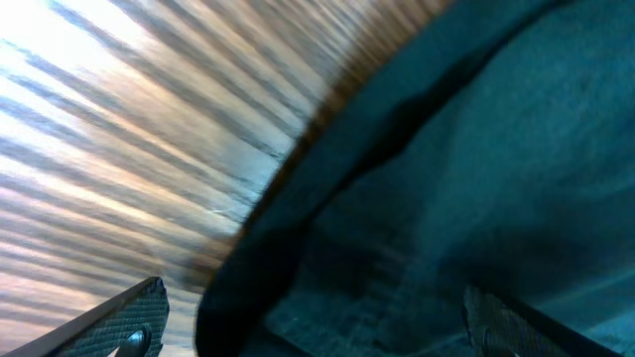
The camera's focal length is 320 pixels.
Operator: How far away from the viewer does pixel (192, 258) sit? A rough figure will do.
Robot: Roughly 0.10 m
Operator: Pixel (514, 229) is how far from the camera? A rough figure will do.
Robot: Roughly 0.11 m
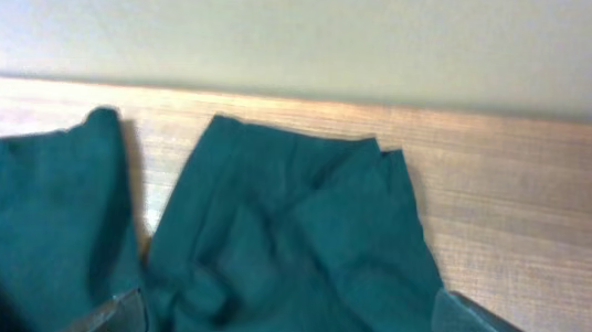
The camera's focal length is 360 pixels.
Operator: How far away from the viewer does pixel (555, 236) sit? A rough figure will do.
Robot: Roughly 0.27 m
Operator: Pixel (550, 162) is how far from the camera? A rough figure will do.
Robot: Roughly 0.31 m
